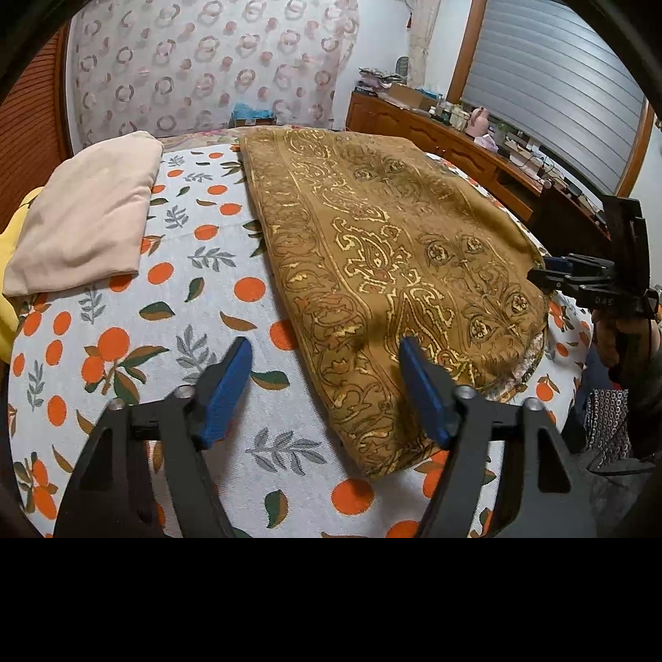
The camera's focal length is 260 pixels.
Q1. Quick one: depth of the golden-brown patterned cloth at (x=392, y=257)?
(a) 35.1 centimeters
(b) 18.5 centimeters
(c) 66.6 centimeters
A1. b

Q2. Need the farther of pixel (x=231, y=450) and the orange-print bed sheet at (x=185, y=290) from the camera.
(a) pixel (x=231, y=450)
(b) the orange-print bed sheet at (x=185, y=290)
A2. b

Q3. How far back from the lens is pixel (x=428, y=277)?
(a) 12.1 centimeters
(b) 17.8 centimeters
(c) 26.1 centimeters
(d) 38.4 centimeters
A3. b

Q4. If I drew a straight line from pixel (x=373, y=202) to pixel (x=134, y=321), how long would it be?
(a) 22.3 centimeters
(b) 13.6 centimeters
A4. a

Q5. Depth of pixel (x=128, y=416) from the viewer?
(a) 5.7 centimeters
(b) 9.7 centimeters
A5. a

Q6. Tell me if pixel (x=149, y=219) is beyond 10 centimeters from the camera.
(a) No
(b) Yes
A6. b

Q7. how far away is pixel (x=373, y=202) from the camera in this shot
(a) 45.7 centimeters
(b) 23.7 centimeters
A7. b

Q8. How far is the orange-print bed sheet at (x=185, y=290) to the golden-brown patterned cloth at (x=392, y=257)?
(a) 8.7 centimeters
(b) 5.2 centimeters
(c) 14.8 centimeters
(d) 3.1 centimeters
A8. c

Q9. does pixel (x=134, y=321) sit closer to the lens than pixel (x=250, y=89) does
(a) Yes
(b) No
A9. a

